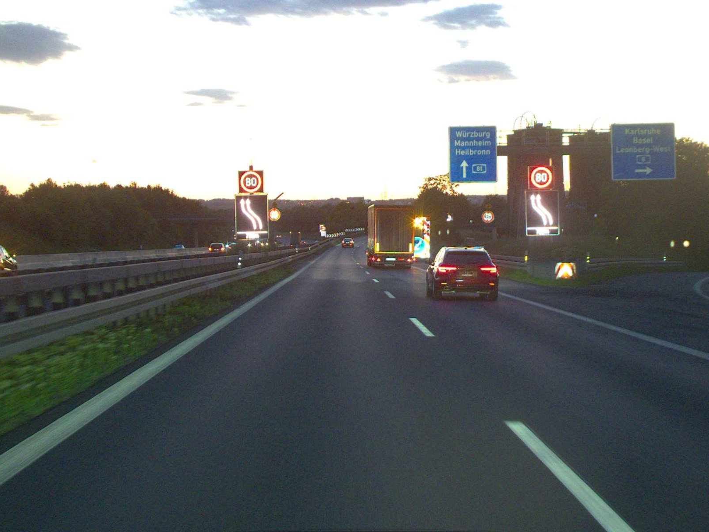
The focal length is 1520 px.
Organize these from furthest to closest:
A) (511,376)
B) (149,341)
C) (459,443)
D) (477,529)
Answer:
(149,341)
(511,376)
(459,443)
(477,529)

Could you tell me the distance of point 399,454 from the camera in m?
10.9

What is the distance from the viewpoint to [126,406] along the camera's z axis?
14013 mm

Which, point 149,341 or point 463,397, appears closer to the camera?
point 463,397

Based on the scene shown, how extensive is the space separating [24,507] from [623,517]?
133 inches

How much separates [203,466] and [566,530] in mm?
3058

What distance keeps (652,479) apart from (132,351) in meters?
11.4

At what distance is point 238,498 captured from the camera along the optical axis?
9007 mm

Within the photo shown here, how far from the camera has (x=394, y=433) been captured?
12.0 meters

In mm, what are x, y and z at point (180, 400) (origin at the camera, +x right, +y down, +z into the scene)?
(-1658, 1270, 14478)

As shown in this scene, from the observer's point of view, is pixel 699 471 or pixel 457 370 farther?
pixel 457 370

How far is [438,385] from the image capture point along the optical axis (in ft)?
52.7

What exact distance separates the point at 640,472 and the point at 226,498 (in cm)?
289

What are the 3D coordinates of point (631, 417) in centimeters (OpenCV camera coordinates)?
(243, 132, 1331)

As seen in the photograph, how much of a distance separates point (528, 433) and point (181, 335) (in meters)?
12.7

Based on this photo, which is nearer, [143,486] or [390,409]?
[143,486]

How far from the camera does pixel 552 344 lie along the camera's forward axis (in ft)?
75.2

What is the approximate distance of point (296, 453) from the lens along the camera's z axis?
1093cm

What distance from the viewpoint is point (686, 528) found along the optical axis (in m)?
8.06

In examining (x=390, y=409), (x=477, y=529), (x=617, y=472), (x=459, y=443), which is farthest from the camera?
(x=390, y=409)

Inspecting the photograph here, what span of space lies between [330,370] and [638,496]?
8911 mm

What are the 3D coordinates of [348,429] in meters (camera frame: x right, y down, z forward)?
(-0.04, 1.31, 12.20)

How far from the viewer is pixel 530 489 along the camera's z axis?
930 centimetres
